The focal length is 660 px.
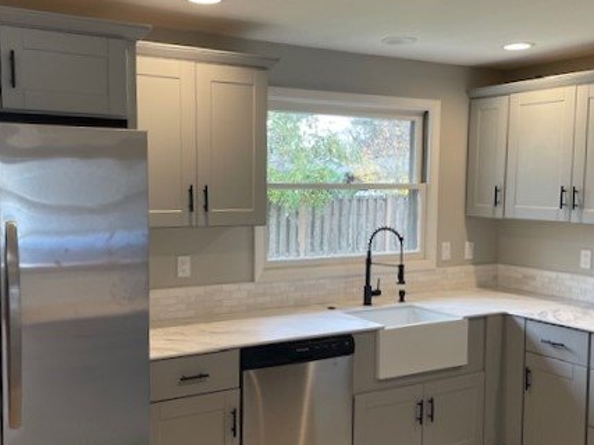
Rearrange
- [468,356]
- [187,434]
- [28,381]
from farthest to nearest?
[468,356] > [187,434] > [28,381]

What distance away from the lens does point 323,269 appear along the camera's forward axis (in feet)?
12.7

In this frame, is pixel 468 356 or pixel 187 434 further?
pixel 468 356

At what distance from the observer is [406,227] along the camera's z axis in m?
4.32

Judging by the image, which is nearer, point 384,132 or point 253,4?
point 253,4

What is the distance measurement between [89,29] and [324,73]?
5.60 ft

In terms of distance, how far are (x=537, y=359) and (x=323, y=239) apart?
53.0 inches

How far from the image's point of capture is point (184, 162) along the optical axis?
3.11 m

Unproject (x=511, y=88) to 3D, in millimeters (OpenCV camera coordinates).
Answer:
(1312, -822, 4145)

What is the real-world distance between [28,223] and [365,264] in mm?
2271

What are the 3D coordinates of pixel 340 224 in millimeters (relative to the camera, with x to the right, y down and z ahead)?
(258, 13, 4012)

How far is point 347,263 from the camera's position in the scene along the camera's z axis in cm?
399

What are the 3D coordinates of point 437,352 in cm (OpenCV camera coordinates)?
(72, 67, 344)

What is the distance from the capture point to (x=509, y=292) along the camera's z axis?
441cm

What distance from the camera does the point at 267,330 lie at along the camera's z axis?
3.15m

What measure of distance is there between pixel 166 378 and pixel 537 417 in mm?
2073

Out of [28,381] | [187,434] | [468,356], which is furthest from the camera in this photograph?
[468,356]

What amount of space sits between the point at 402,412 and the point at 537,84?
2.07 meters

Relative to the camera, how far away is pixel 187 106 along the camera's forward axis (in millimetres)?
3113

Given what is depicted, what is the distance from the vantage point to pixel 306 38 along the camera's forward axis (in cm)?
353

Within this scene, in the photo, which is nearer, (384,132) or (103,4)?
(103,4)

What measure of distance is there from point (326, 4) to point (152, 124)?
3.07 feet

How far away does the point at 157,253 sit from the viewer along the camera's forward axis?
3344 millimetres
